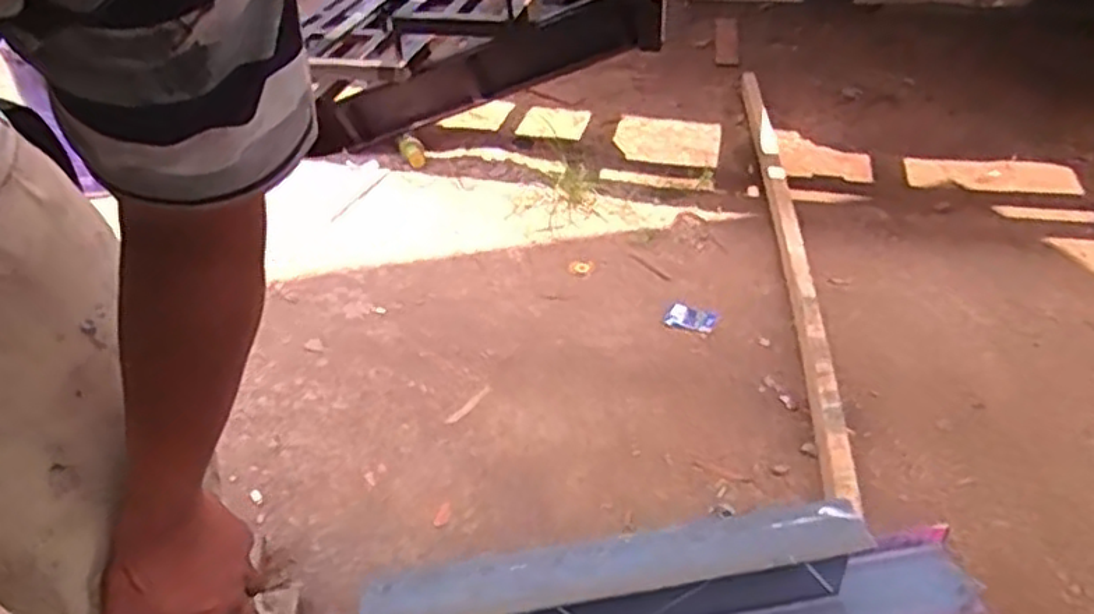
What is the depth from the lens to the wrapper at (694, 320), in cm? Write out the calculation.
Opposite edges: (665, 313), (715, 326)
Physical size parallel to the image plane ≈ 10.6 cm
Size in the image = √((715 − 665)² + (326 − 313)²) = 52 px
Focal length ≈ 820 px
Distance = focal length × physical size ÷ size in the image = 820 × 10.6 ÷ 52 = 167.2 cm
